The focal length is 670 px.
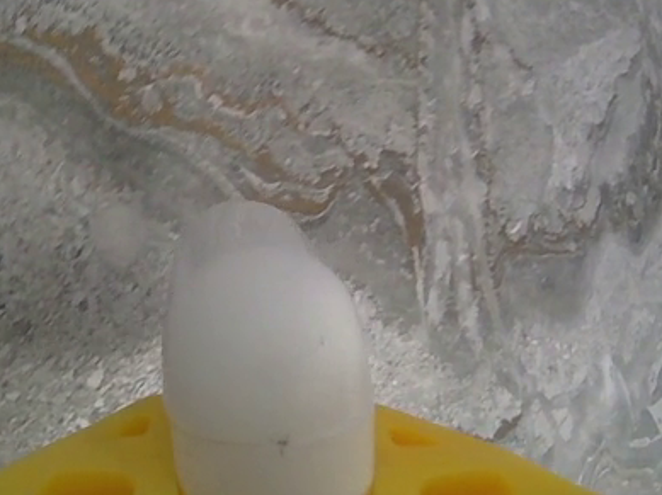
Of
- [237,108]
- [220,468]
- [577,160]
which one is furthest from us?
[577,160]

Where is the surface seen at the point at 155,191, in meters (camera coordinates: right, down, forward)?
(-0.036, -0.011, 0.132)

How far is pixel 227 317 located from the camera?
63mm

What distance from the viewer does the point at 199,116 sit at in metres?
0.142

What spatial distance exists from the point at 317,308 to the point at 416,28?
163 mm

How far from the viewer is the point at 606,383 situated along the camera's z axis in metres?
0.295

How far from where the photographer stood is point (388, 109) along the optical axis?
194 millimetres

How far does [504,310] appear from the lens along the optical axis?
235 mm

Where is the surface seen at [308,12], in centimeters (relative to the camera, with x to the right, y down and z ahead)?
(-0.6, -6.1, 17.0)

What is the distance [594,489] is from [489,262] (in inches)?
4.39

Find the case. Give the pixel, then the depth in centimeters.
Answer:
(264,371), 6.1 centimeters

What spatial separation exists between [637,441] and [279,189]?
0.236m

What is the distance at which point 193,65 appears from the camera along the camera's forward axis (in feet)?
0.463

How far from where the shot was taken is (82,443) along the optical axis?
0.074 metres

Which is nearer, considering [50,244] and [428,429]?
[428,429]

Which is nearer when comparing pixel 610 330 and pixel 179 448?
pixel 179 448

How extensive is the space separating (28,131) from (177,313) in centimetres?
6.5

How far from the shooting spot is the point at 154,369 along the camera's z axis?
13.0 cm
